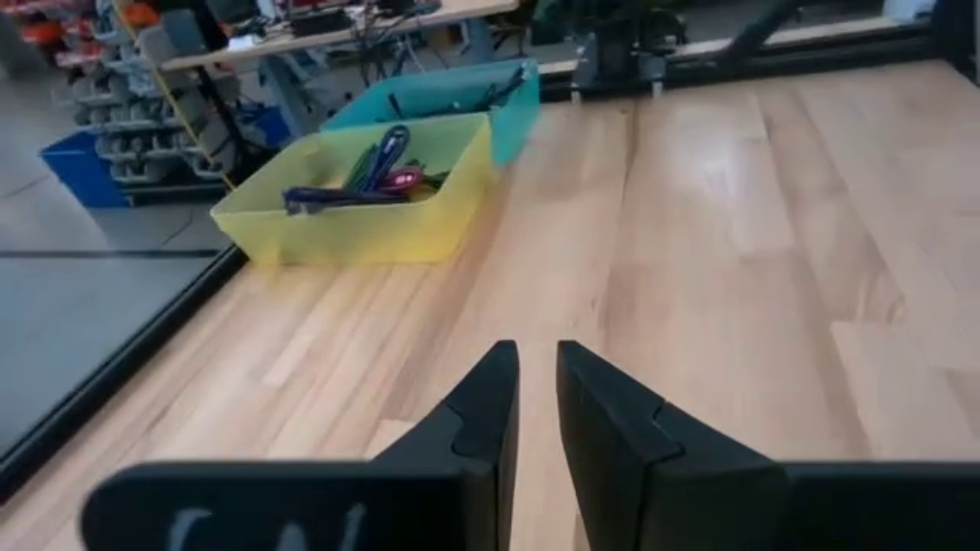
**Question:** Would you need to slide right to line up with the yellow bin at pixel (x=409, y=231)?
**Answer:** Nope

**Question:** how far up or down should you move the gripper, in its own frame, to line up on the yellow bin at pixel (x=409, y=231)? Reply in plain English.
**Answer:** You'd move 5.3 cm down.

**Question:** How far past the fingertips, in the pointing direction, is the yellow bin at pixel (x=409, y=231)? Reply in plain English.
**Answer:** About 32.5 cm, forward only.

